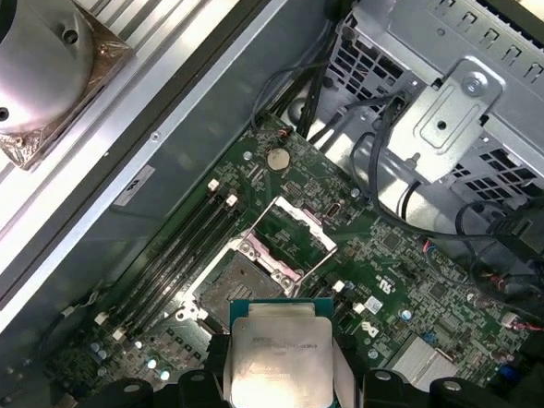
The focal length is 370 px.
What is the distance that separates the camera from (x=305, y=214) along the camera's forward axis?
322 mm

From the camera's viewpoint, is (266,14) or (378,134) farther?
(378,134)

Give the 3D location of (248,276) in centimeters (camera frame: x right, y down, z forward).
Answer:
(-2.0, 6.3, 31.7)

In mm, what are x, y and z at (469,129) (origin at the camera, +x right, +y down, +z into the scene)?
(133, -50, 249)

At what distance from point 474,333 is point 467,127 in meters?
0.18

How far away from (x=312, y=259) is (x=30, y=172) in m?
0.29

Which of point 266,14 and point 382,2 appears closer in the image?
point 266,14

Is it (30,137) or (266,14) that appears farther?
(30,137)

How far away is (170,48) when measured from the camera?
1.189 feet

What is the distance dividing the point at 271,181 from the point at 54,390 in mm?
252

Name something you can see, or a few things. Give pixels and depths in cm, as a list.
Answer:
- cpu cover (294, 234): 32.3 cm

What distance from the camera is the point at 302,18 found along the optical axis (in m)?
0.26

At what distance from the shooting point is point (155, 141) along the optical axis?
17.9cm

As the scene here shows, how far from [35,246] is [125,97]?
0.23m

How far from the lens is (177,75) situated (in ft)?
0.59

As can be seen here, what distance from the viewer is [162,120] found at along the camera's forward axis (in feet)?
0.59

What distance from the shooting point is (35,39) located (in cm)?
28.5

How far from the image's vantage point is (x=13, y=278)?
0.562 ft
